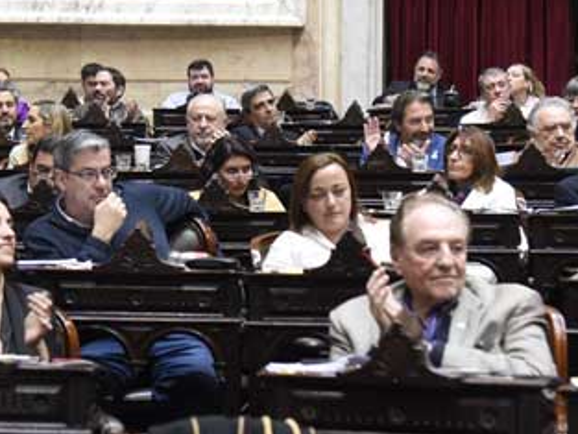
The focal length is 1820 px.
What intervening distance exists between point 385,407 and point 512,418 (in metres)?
0.29

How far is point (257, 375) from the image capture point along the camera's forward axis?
4347mm

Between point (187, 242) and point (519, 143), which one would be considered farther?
point (519, 143)

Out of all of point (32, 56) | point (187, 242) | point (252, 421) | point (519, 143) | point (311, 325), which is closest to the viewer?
point (252, 421)

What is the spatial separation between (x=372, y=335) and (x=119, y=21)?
9.12 m

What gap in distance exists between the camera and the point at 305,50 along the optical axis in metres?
13.8

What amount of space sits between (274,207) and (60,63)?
21.2 ft

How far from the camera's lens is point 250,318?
220 inches

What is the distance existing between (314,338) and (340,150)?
4501mm

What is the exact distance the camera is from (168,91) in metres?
13.8

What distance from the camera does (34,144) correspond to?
8.29 metres

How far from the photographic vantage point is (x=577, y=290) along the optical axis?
17.3ft

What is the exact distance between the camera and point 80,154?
6.26m

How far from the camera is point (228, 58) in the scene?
1371cm

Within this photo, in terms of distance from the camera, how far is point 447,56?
47.8ft

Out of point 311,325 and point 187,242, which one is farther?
point 187,242

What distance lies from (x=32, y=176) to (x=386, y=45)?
7061 millimetres

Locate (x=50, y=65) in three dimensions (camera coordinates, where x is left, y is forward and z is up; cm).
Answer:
(180, 1367, 114)

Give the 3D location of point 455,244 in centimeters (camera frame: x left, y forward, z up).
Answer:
(-41, 455, -7)

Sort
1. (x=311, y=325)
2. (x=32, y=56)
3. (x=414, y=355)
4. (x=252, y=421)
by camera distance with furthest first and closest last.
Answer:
(x=32, y=56) > (x=311, y=325) > (x=414, y=355) > (x=252, y=421)

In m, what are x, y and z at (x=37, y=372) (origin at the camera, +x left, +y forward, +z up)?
(0.58, 4.18, -0.36)

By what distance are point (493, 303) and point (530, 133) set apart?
163 inches

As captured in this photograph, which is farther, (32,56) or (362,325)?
(32,56)
